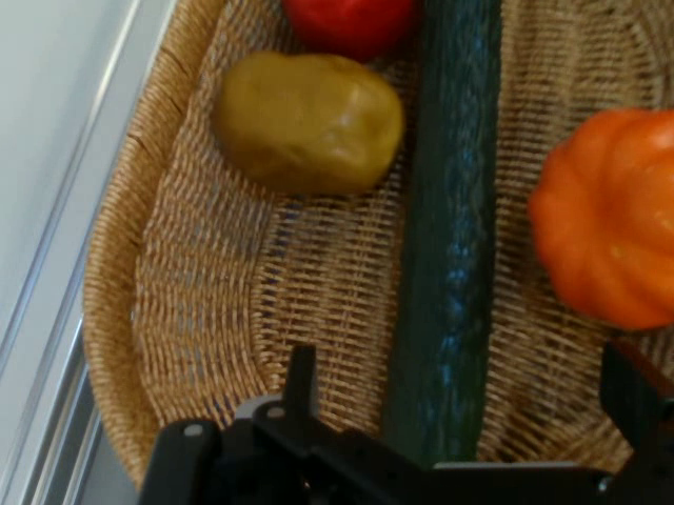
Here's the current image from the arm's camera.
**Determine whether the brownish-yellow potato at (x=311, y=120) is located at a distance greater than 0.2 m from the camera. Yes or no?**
yes

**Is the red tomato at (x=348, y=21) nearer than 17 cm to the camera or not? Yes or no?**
no

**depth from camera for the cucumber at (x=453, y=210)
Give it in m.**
about 0.254 m

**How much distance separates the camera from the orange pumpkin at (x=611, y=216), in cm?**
about 22.2 cm

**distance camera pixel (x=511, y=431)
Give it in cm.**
about 26.4 cm

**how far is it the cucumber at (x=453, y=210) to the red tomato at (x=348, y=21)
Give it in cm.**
about 10.3 cm

